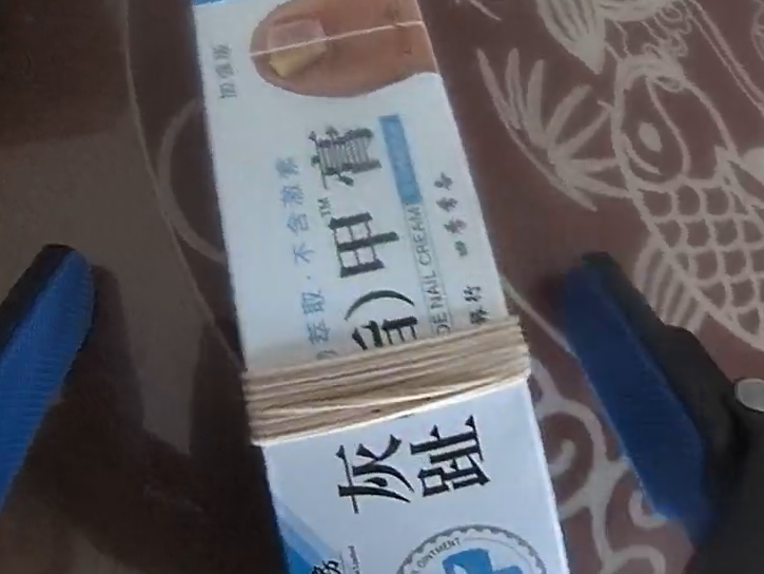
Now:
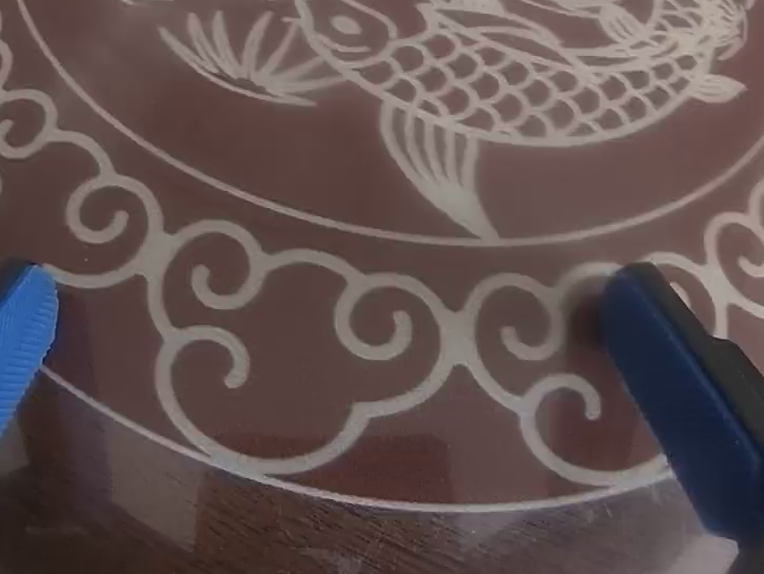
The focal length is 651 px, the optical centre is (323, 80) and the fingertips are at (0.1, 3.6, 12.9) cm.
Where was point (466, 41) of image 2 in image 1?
[738, 207]
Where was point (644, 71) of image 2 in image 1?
out of view
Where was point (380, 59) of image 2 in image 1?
[665, 190]
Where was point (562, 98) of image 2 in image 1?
out of view
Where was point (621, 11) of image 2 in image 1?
out of view
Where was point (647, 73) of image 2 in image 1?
out of view
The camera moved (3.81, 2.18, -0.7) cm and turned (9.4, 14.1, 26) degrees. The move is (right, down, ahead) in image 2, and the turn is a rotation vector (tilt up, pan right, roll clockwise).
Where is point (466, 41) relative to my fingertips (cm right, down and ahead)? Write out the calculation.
In image 1: (738, 207)
Lens distortion: too large to triangulate
Depth by eye ≈ 15.0 cm
Right of the camera = (x - centre x) × depth / focal length = (466 - 323) × 15.0 / 651 = 3.3 cm
Down from the camera = (y - centre y) × depth / focal length = (41 - 80) × 15.0 / 651 = -0.9 cm
From the fingertips = (right, down, depth) - fingertips = (3.3, -0.9, 15.0) - (0.1, 3.6, 12.9) = (3.2, -4.5, 2.1) cm
Would the fingertips close on that exact spot? no
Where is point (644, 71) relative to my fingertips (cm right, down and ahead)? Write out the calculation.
In image 1: out of view, so can't triangulate
Depth by eye ≈ 14.5 cm
Right of the camera ≈ 7.8 cm
Down from the camera ≈ -0.2 cm
From the fingertips = (right, down, depth) - fingertips = (7.8, -0.2, 14.5) - (0.1, 3.6, 12.9) = (7.7, -3.8, 1.6) cm
Would the fingertips close on that exact spot? no
